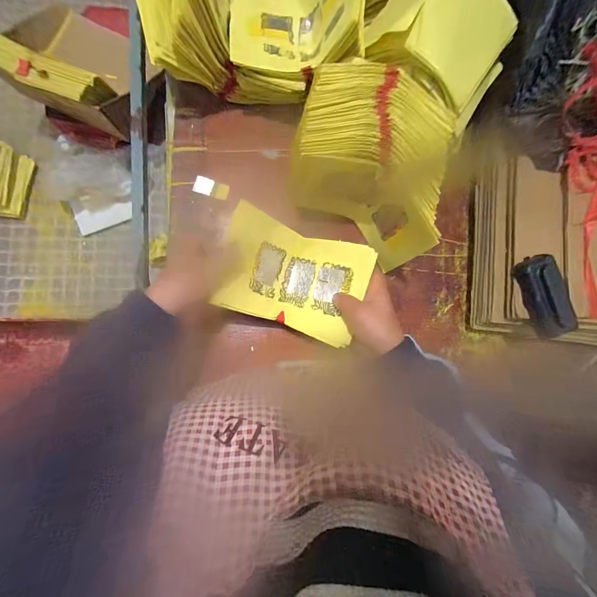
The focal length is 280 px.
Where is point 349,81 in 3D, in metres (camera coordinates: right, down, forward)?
(0.059, -0.251, 0.327)

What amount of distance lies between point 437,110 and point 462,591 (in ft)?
1.37

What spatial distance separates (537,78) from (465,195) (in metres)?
0.16

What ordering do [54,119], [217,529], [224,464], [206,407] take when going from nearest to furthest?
[217,529], [224,464], [206,407], [54,119]

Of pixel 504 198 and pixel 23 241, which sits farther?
pixel 23 241

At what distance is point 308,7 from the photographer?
401 mm

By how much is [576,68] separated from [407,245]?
12.42 inches

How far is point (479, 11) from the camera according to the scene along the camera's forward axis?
1.116 feet

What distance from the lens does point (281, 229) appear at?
14.95 inches

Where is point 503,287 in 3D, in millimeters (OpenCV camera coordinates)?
(288, -16, 397)

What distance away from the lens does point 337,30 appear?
13.51 inches

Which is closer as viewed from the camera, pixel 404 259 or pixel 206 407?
pixel 206 407

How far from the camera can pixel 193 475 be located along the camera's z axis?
0.526 ft

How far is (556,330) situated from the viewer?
14.40 inches

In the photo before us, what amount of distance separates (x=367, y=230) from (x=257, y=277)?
0.618ft

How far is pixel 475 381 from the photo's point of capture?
0.44 metres

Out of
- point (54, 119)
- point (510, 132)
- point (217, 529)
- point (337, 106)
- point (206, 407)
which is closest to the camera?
point (217, 529)

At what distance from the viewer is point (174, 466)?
162mm

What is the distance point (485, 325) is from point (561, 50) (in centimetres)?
36.6

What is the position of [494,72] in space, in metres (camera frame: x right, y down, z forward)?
(0.274, -0.315, 0.395)

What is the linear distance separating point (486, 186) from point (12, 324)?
3.793 ft

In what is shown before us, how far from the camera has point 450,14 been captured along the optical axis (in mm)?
332

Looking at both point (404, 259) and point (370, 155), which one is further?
point (404, 259)
